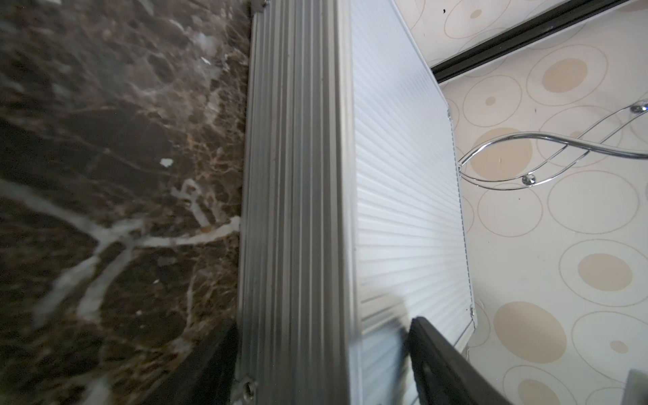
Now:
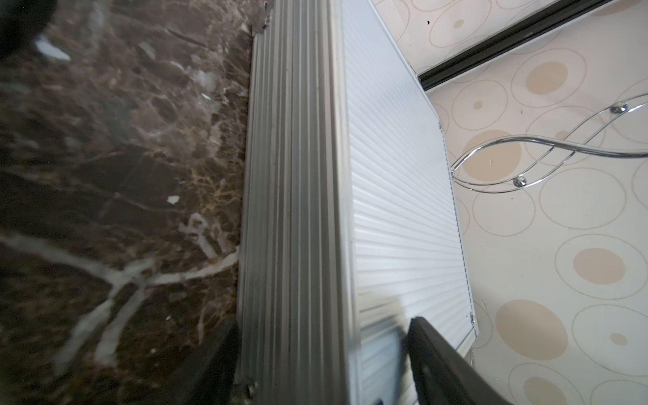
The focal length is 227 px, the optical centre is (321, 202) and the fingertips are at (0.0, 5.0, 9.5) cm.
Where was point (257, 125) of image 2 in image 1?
[257, 102]
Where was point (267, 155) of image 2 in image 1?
[268, 135]
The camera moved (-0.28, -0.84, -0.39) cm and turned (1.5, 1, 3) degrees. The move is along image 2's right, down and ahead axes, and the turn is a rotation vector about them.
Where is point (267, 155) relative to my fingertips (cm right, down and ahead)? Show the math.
Match in image 1: (268, 135)
Lens distortion: small, but non-square pixels can throw off triangulation
Depth by eye ≈ 10.6 cm
Right of the camera = (x − centre x) × depth ÷ focal length = (267 − 321) × 10.6 ÷ 227 = -2.5 cm
Down from the camera = (y − centre y) × depth ÷ focal length = (155 − 202) × 10.6 ÷ 227 = -2.2 cm
From the fingertips = (right, down, depth) − fingertips = (-2.5, -2.2, 10.6) − (0.0, 5.0, 9.5) = (-2.5, -7.2, 1.1) cm
Would the fingertips close on that exact spot? no
